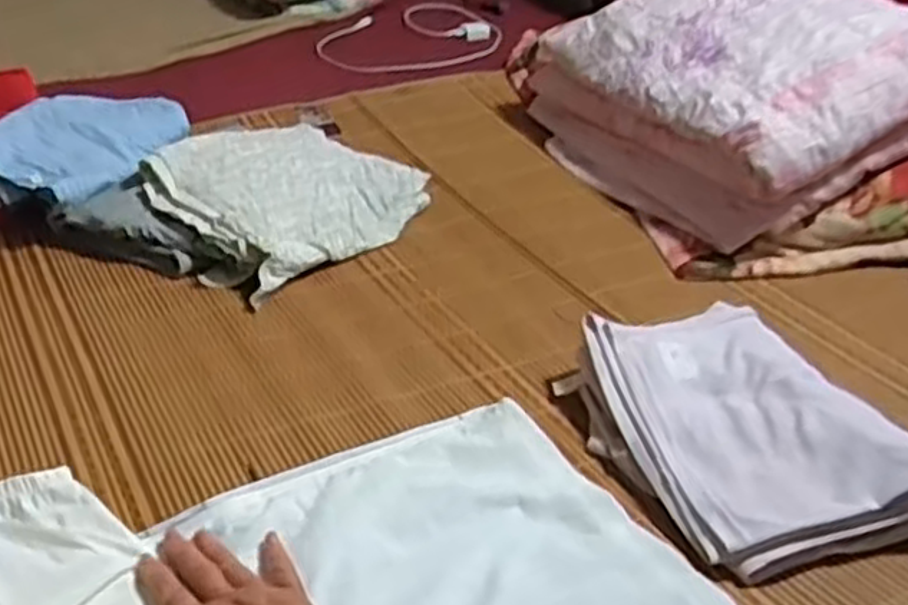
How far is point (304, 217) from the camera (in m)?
1.035
